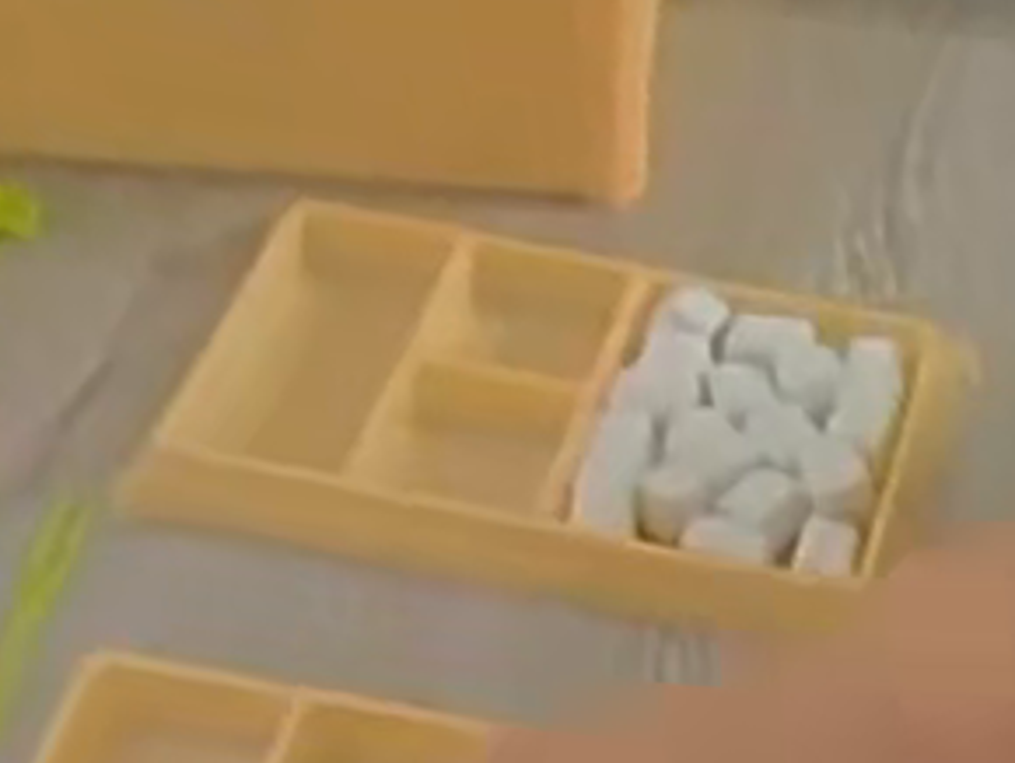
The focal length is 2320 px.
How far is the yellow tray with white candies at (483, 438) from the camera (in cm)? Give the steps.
Edge pixels: (192, 360), (924, 510)
True size ≈ 13.4 cm
Size in pixels = √((924 - 192)² + (510 - 360)²) = 747 px
Depth = focal length · true size / size in pixels = 2320 · 13.4 / 747 = 41.6 cm
